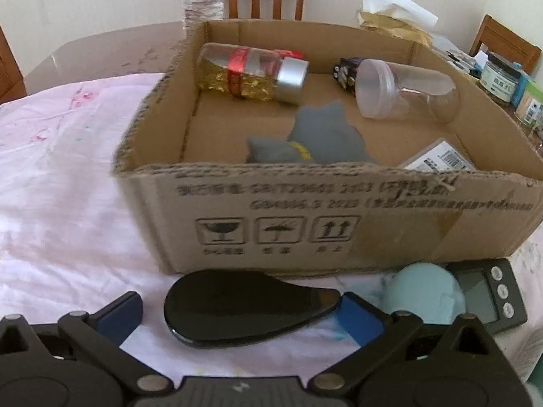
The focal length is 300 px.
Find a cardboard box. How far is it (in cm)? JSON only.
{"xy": [324, 211], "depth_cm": 11.4}
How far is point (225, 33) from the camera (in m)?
0.261
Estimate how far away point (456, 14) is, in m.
0.849
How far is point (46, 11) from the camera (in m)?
0.846
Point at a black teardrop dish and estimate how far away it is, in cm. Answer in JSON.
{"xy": [250, 314], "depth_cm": 13.3}
